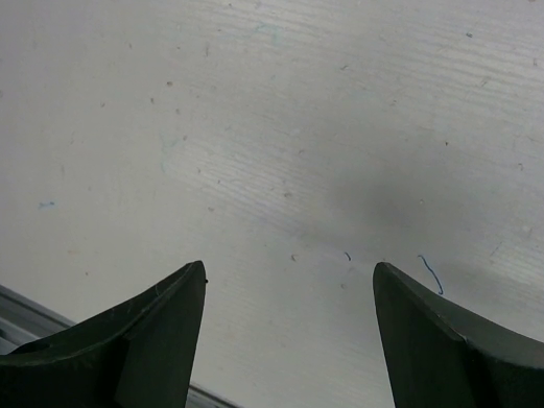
Input: what is distance of the point at <112, 321> to the camera
A: 9.1 cm B: 6.0 cm
Output: A: 9.1 cm
Input: For this image, determine the depth of the point at <232, 224>.
A: 34.4 cm B: 17.3 cm C: 24.4 cm D: 12.3 cm
Output: C: 24.4 cm
Input: Which is closest to the camera between the point at <95, 403> and the point at <16, 234>?
A: the point at <95, 403> B: the point at <16, 234>
Output: A: the point at <95, 403>
Input: what depth is the point at <23, 355> at
A: 3.0 cm B: 6.9 cm C: 4.6 cm
Output: B: 6.9 cm
Input: Is the point at <507, 142> nearer than 40 cm to the camera or not?
A: No B: Yes
Output: B: Yes
